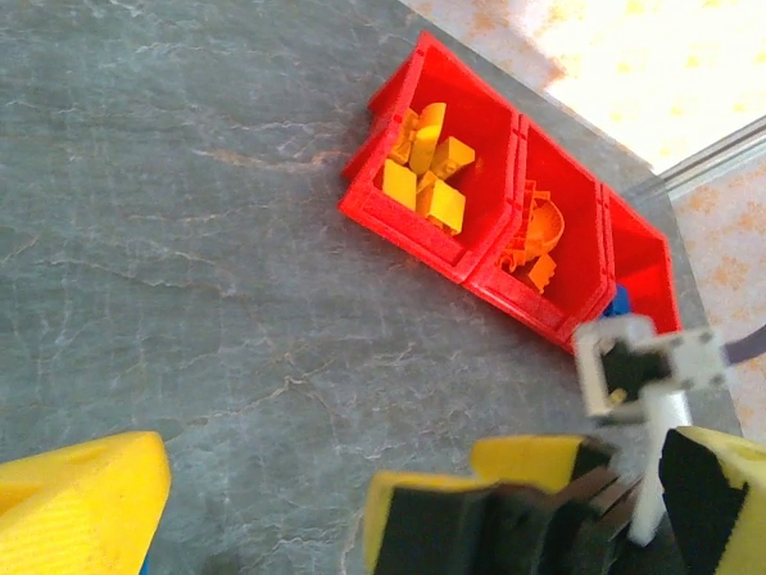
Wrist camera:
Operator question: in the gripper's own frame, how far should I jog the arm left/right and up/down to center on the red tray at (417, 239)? right by 0.2 inches / down by 3.0 inches
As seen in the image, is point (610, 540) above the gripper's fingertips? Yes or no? no
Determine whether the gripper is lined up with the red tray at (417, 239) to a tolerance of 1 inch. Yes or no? no
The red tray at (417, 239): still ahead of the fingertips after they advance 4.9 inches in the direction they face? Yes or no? yes
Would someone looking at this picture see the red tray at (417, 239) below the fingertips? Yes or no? no
